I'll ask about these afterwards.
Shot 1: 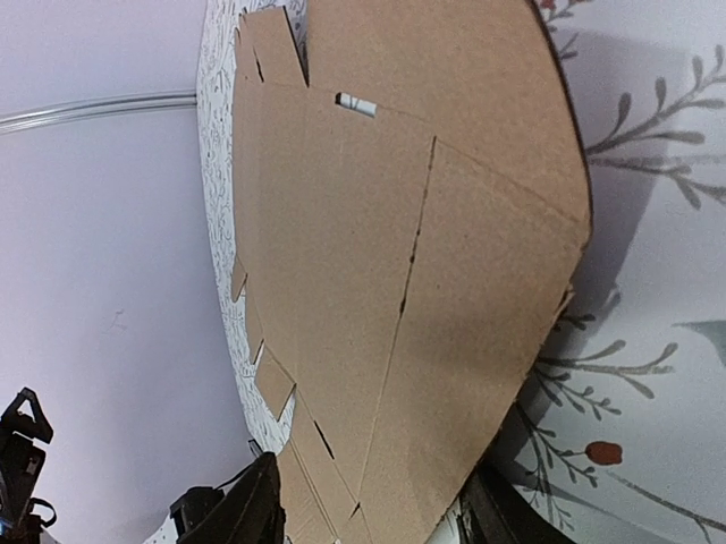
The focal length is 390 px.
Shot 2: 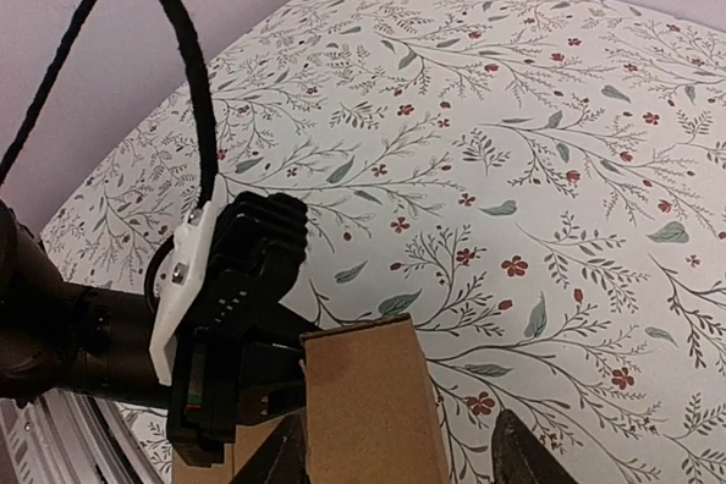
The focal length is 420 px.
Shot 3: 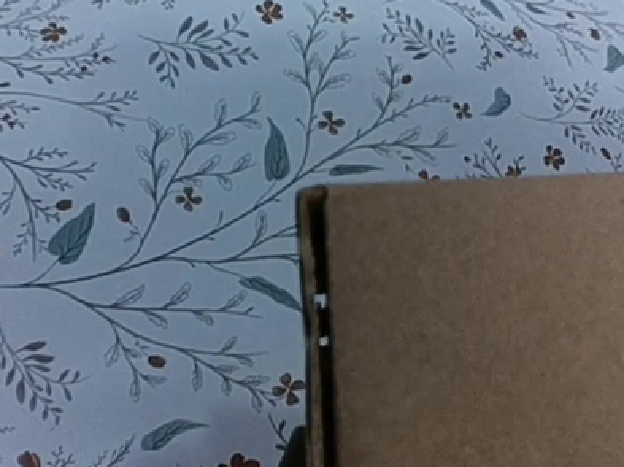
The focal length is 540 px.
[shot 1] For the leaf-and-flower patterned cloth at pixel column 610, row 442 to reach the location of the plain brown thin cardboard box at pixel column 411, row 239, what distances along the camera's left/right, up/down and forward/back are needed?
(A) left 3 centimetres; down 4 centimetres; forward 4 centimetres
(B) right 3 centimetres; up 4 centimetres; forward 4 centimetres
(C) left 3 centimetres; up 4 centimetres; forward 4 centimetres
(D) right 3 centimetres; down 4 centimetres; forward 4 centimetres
C
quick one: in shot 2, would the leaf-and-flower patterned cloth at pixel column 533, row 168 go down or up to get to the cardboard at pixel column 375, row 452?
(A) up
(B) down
B
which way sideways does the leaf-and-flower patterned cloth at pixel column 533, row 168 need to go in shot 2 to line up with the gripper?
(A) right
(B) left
B
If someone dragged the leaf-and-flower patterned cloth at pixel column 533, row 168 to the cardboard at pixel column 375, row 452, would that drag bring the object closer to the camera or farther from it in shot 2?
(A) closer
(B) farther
A
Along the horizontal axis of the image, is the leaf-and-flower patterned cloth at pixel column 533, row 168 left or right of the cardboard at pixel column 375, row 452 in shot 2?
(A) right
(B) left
A
